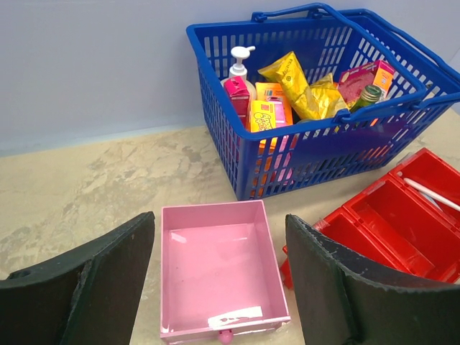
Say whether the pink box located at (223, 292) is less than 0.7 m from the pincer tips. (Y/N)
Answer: Y
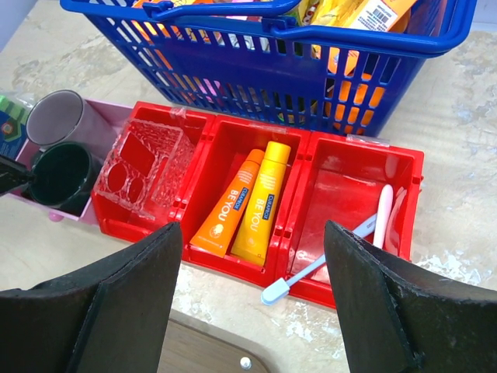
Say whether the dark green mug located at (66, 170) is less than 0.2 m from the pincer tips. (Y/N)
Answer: N
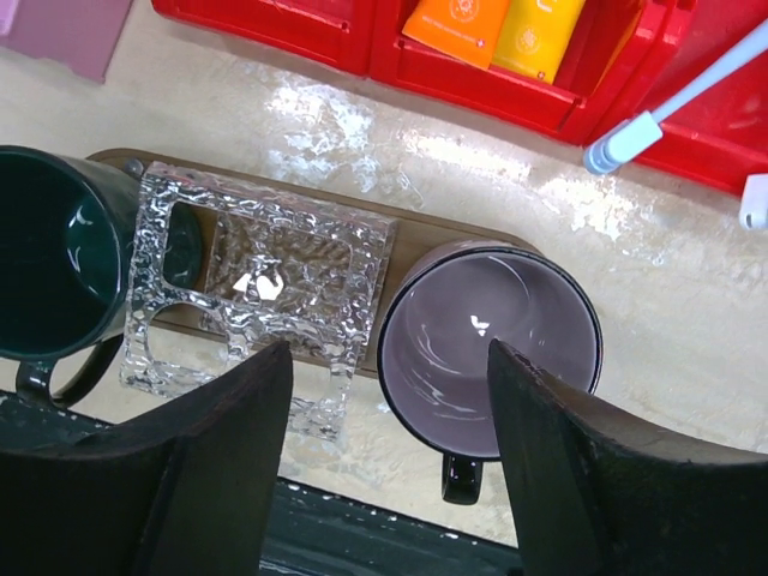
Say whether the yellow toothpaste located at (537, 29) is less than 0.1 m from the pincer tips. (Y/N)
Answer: N
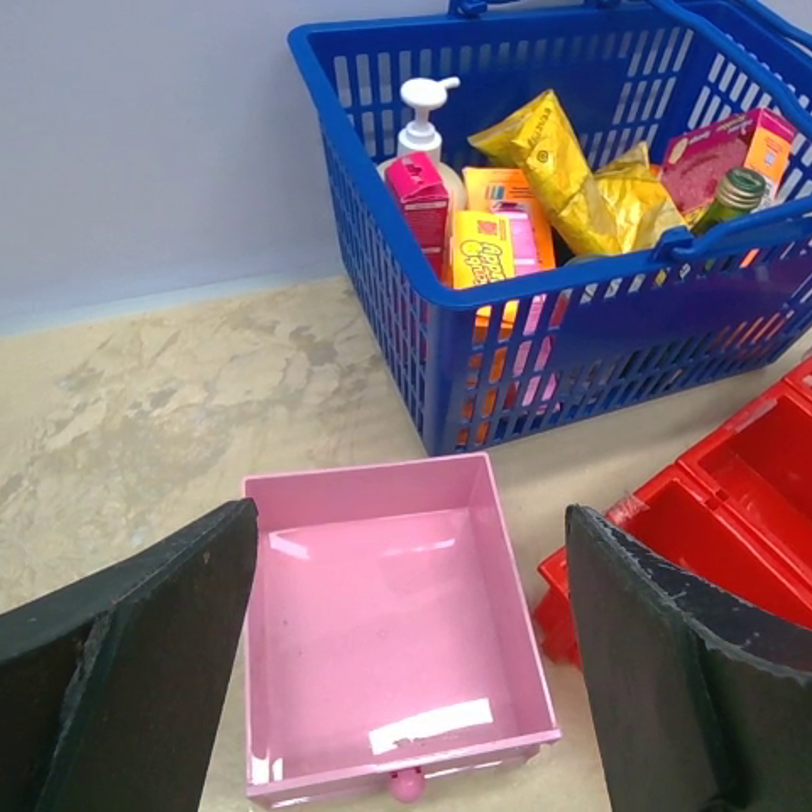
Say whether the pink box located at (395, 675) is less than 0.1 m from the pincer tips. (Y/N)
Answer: N
